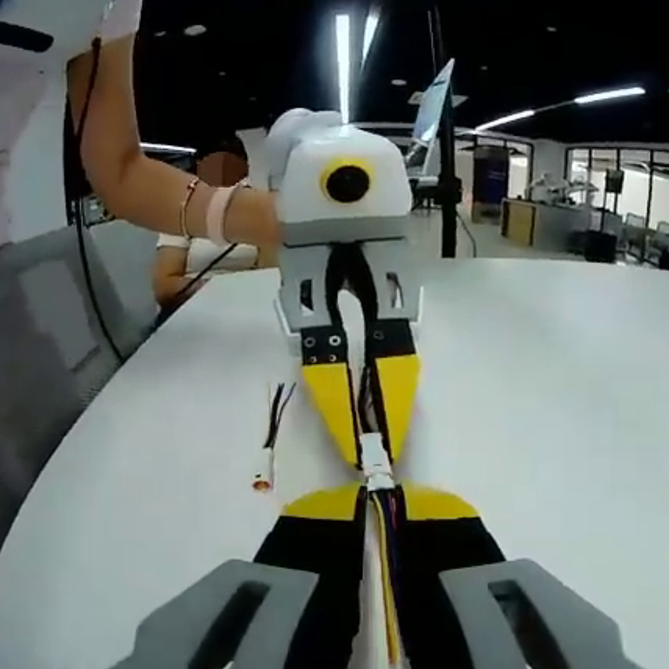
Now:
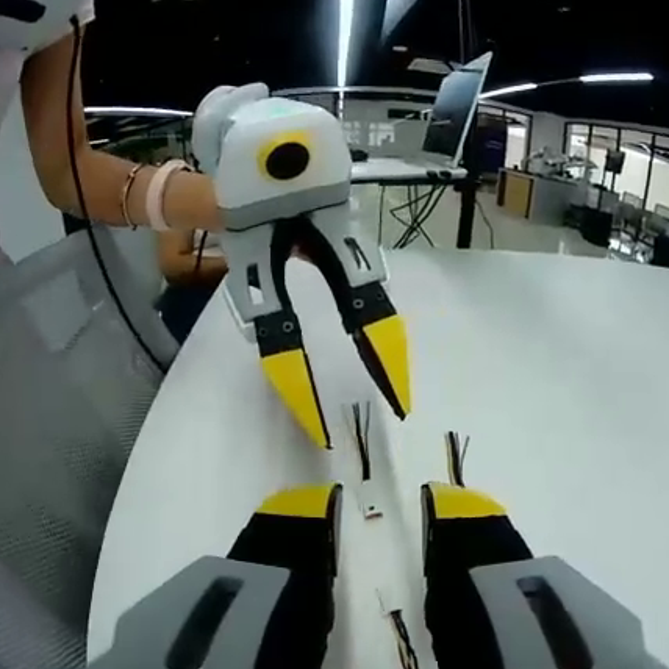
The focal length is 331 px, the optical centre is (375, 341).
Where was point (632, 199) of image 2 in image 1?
[635, 220]
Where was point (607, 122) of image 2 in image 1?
[605, 144]
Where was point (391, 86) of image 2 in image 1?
[393, 122]
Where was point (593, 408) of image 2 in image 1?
[562, 390]
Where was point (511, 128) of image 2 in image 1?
[513, 159]
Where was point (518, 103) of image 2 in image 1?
[518, 133]
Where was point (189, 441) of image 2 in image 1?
[125, 412]
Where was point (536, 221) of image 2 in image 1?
[540, 248]
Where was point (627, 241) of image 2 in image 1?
[633, 262]
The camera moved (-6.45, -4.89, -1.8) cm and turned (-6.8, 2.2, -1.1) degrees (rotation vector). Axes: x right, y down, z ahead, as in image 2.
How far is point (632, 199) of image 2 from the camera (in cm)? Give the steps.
Match in image 1: (635, 220)
Lens distortion: too large to triangulate
Depth by eye ~ 393.0 cm
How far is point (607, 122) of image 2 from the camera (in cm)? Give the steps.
Match in image 1: (605, 144)
Lens distortion: too large to triangulate
Depth by eye ~ 398.0 cm
